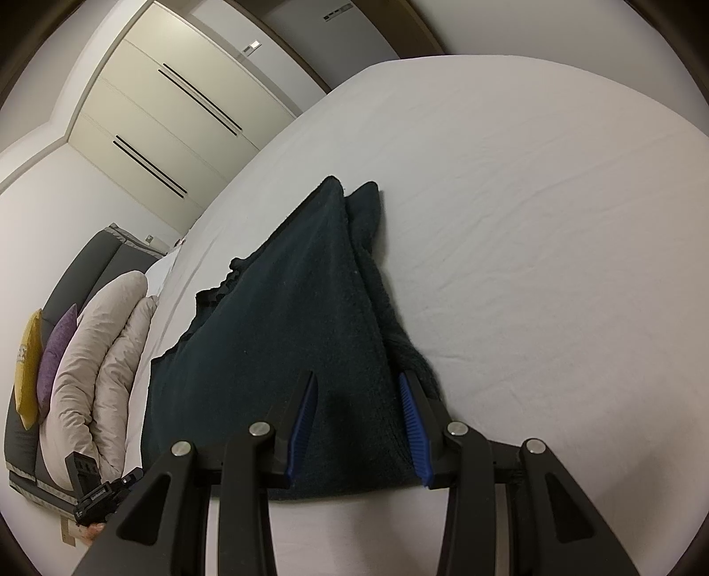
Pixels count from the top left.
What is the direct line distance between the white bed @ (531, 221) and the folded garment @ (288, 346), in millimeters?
Approximately 161 mm.
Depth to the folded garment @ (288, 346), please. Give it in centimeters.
Around 16.8 cm.
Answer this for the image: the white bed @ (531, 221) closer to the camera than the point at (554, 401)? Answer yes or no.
No
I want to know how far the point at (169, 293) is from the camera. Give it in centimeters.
Looks like 76.2 cm.
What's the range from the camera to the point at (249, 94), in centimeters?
Its depth is about 149.8 cm.
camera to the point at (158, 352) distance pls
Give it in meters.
Roughly 0.517 m from the viewpoint.
